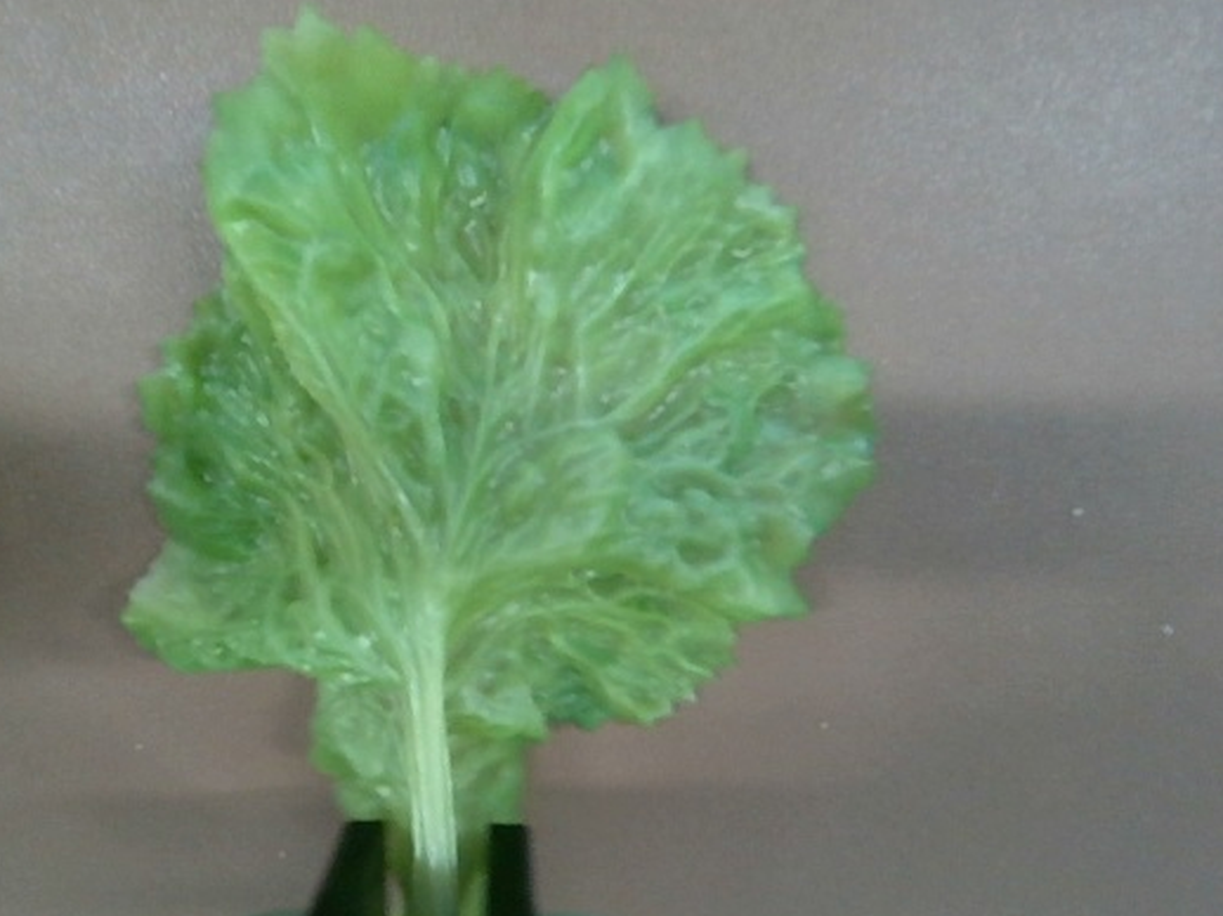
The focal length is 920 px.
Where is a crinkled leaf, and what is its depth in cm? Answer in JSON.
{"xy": [485, 452], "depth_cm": 13.7}
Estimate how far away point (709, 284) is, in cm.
13.9
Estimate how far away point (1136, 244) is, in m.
0.15
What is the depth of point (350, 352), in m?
0.14
